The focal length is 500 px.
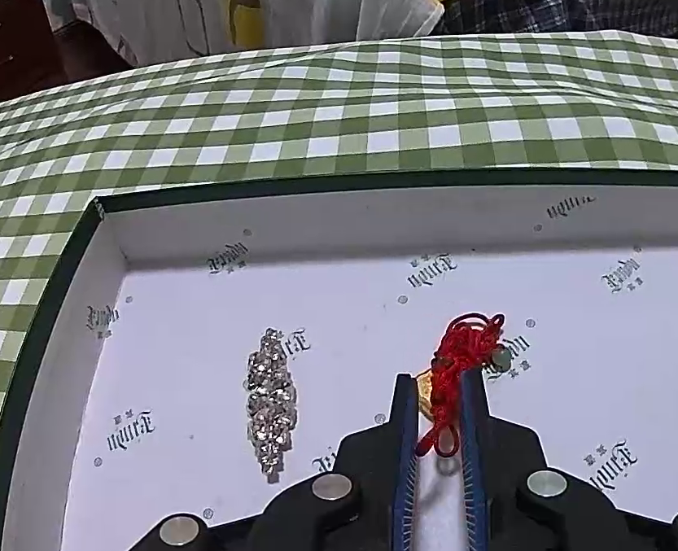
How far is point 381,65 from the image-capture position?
304 mm

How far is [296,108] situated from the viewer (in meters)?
0.263

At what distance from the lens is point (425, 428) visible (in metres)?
0.140

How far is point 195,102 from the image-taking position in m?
0.281

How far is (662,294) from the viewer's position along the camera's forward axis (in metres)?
0.156

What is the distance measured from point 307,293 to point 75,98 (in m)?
0.342

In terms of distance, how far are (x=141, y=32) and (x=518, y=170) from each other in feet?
3.279

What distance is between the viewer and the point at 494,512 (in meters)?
0.072

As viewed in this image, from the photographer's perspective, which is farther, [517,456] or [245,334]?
[245,334]

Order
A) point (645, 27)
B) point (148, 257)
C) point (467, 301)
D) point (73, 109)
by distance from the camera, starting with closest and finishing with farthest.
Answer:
point (467, 301) < point (148, 257) < point (73, 109) < point (645, 27)

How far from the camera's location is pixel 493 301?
165 mm

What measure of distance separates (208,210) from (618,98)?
247mm

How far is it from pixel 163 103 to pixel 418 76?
16.1 centimetres

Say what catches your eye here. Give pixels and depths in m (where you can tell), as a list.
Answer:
- rhinestone clip (271,400): 0.152 m
- shallow white tray (107,290): 0.182 m
- red knotted cord charm (458,364)

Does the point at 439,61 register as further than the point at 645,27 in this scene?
No

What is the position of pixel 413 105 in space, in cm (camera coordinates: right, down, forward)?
(3.6, -8.8, 24.7)

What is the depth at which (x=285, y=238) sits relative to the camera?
182mm

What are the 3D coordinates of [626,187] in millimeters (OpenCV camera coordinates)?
(102, -32, 155)
